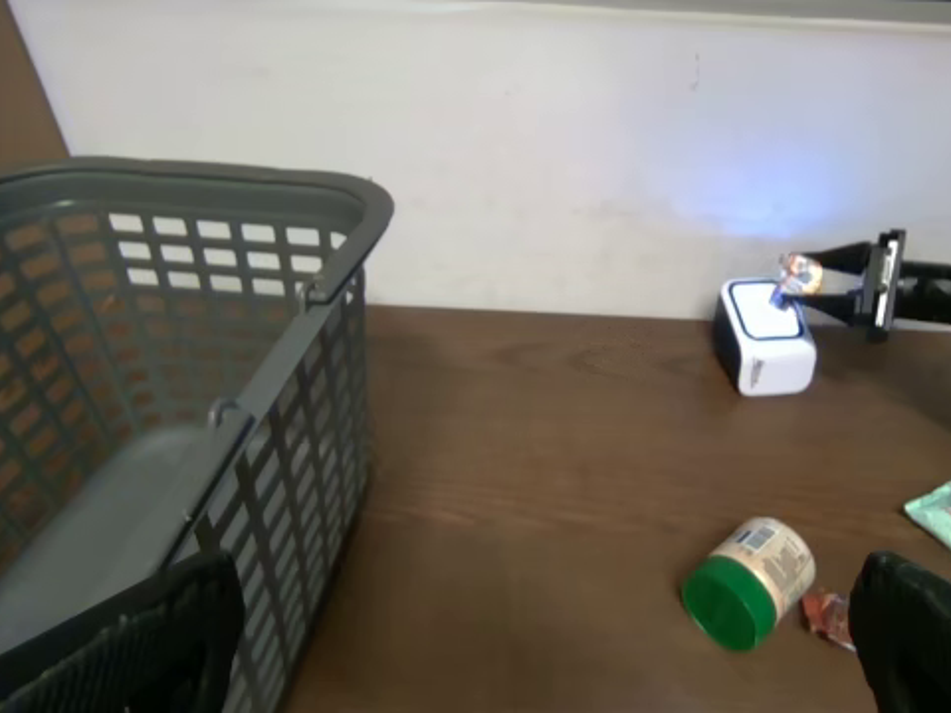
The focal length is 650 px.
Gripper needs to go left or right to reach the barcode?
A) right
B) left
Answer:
A
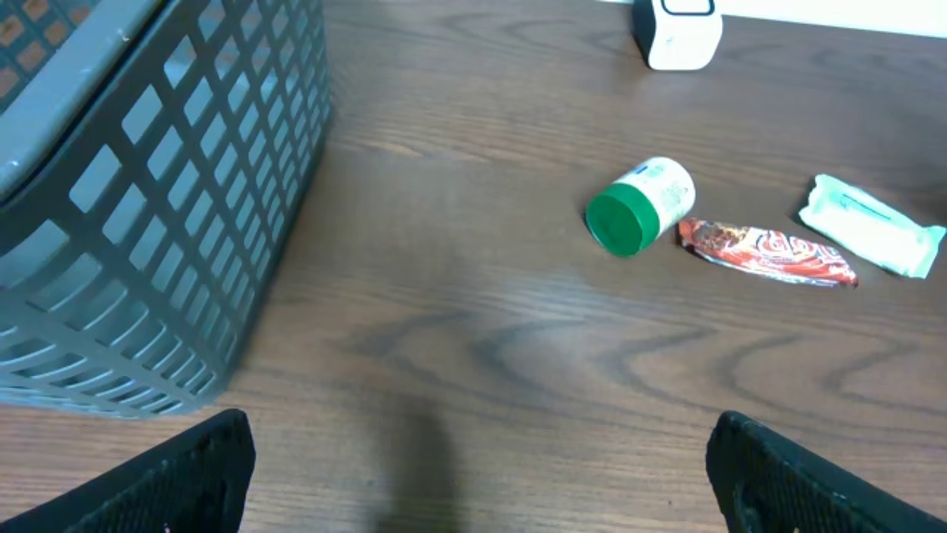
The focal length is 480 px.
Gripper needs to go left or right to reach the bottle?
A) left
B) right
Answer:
B
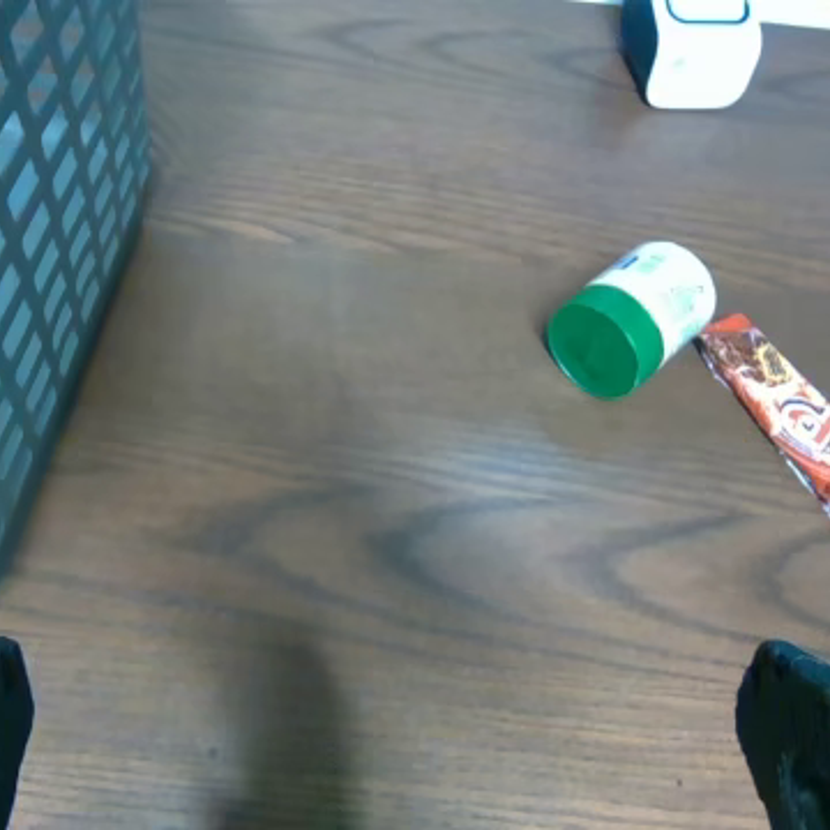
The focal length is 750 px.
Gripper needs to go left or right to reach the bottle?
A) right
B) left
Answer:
A
